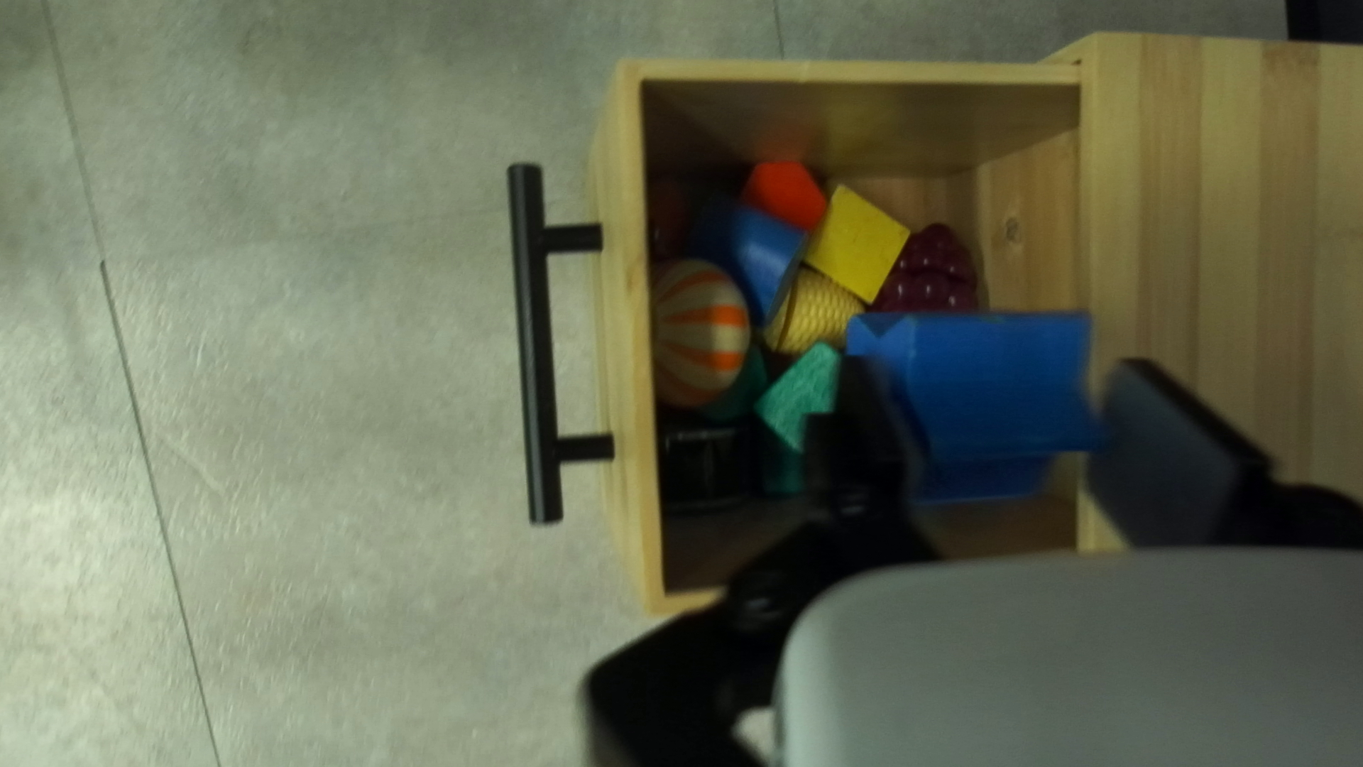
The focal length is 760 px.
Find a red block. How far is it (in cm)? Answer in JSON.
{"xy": [783, 192], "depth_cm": 30.7}
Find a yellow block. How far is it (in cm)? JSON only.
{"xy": [859, 238], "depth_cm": 33.2}
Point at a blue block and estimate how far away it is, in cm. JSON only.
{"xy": [982, 371], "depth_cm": 14.8}
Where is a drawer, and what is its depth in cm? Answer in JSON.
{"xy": [944, 137], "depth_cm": 28.6}
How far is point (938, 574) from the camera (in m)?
0.08
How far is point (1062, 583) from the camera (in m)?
0.08
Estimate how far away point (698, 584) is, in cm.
21.8
